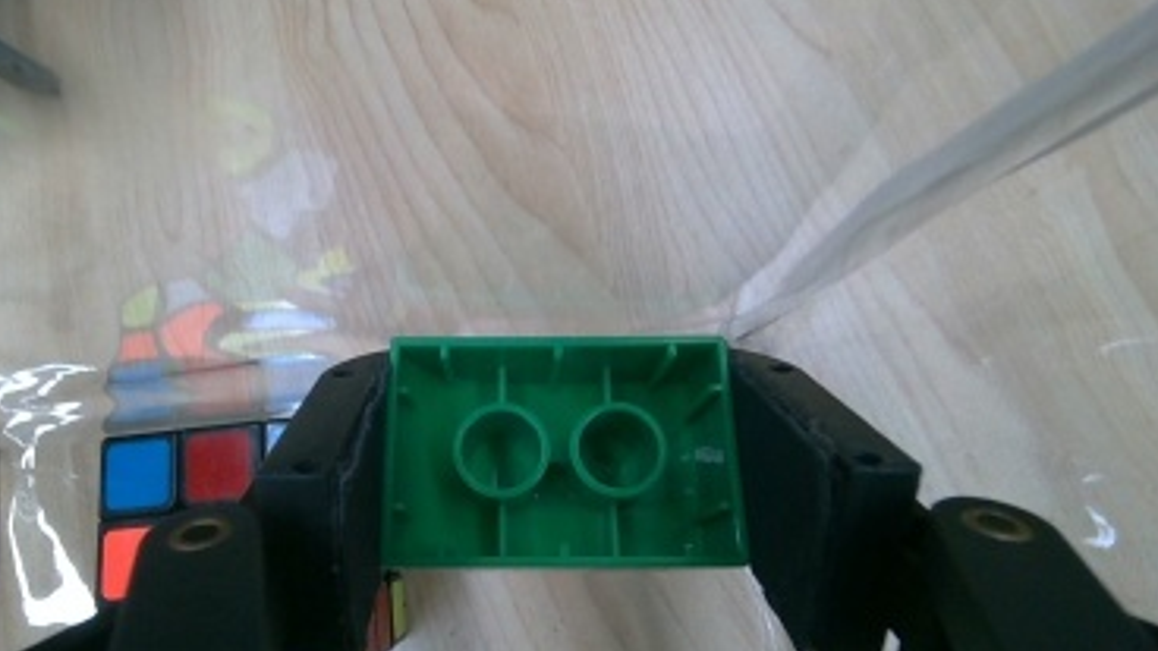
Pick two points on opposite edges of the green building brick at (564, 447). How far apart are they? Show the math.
Physical size ≈ 3.1 cm
Edge pixels: (564, 338), (564, 564)
Size in the image = 564 - 338 = 226 px
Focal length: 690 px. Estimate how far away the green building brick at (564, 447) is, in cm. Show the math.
Depth = focal length × physical size / size in the image = 690 × 3.1 / 226 = 9.5 cm
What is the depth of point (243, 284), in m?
0.22
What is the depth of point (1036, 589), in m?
0.06
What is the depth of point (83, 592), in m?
0.20
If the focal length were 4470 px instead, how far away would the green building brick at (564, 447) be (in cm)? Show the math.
Depth = focal length × physical size / size in the image = 4470 × 3.1 / 226 = 61.3 cm
